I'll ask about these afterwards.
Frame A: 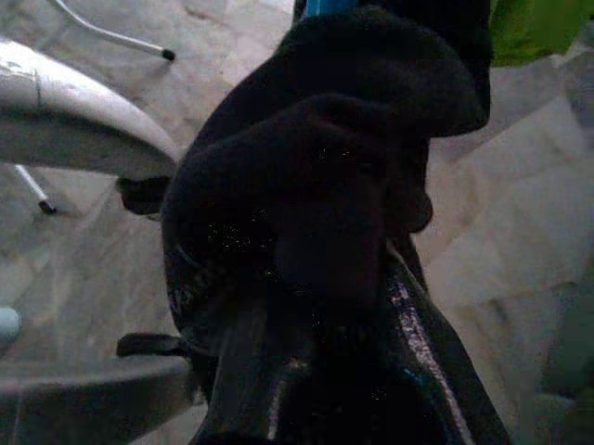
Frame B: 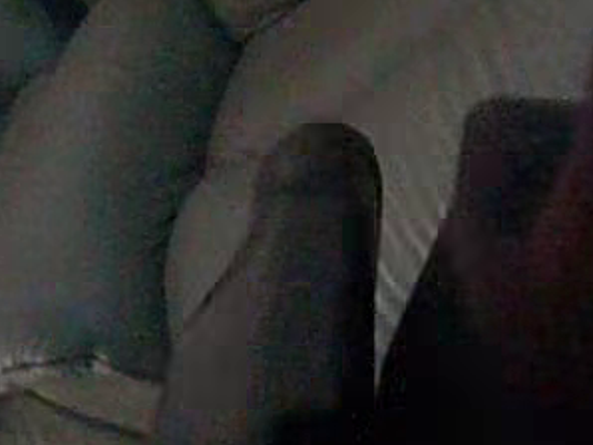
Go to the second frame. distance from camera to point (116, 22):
101.4 cm
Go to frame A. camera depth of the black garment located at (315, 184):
6.2 cm
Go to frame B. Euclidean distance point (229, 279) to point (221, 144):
78.4 cm
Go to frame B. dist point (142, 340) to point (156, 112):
25.9 cm
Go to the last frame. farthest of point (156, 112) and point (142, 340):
Point (156, 112)
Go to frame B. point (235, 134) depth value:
84.0 cm
